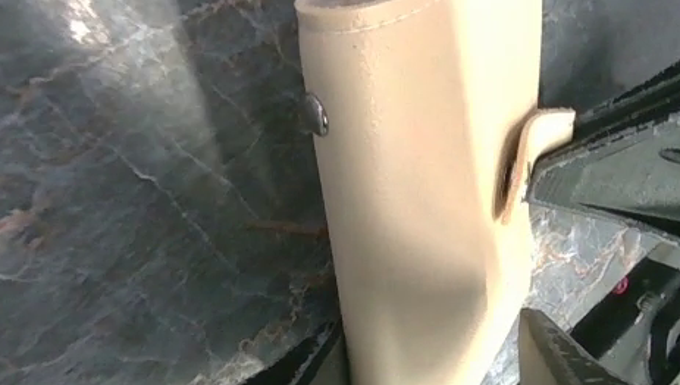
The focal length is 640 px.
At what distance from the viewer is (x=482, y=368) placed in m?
0.15

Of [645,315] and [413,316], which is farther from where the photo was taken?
[645,315]

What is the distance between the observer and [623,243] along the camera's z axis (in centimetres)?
23.0

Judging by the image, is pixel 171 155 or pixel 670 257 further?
pixel 670 257

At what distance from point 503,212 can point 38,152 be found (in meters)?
0.09

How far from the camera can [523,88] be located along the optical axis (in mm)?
143

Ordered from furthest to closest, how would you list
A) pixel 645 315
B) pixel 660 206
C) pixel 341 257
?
pixel 645 315 > pixel 660 206 > pixel 341 257

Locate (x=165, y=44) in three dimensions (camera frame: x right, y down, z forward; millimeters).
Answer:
(-27, -23, 109)

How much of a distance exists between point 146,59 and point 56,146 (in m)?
0.02

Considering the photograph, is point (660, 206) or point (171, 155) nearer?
point (171, 155)

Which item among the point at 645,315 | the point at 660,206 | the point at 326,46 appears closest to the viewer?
the point at 326,46

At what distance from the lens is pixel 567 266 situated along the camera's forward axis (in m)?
0.21

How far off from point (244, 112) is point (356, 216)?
0.091ft

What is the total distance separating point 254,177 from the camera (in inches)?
4.99

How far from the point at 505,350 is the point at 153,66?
0.476 feet

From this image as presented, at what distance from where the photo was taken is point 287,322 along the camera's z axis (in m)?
0.14

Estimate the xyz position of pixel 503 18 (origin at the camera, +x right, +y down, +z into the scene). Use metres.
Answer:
(0.033, -0.035, 0.126)

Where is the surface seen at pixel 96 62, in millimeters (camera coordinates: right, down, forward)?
(-36, -19, 104)

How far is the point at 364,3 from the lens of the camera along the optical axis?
0.10 metres

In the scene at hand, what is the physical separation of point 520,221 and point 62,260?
0.330 ft

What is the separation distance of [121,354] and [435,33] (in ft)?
0.26

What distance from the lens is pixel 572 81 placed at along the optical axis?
176 mm

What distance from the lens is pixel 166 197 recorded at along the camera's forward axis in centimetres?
11.8
